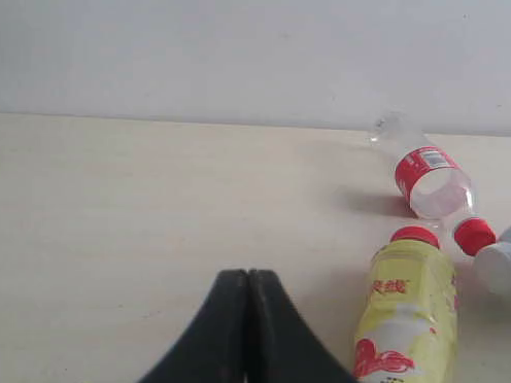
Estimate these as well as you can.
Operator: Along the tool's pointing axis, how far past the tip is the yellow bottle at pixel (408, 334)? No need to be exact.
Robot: ~15 centimeters
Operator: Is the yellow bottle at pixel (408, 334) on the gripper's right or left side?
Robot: right
